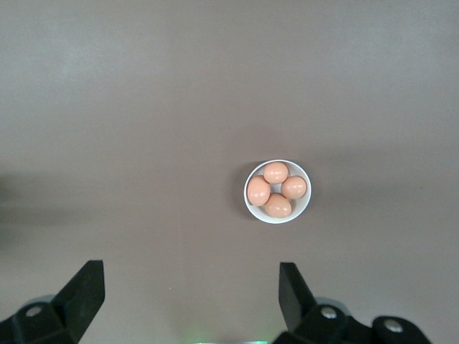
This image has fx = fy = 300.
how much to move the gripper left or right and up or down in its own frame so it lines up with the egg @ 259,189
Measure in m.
Right by 0.094 m and down by 0.033 m.

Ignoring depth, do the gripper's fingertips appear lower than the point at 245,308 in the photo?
No.

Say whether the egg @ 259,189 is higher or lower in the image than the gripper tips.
Higher.

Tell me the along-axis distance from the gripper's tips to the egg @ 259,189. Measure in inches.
14.0 in.

